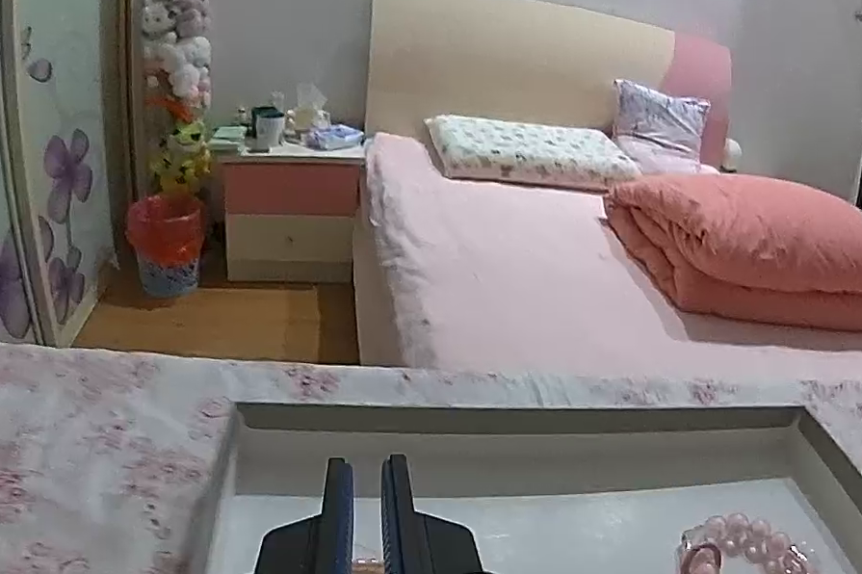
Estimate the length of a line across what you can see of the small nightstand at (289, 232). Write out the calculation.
Physical size ≈ 46.4 cm
Edge pixels: (289, 282), (291, 145)
Apparent size = √((291 - 289)² + (282 - 145)²) = 137 px
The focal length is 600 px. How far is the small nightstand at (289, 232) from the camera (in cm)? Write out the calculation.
Distance = focal length · physical size / apparent size = 600 · 46.4 / 137 = 203.2 cm
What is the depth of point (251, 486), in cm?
26.1
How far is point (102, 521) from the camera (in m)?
0.235
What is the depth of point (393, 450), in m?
0.272
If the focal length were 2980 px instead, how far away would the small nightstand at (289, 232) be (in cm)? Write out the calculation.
Distance = focal length · physical size / apparent size = 2980 · 46.4 / 137 = 1009.3 cm
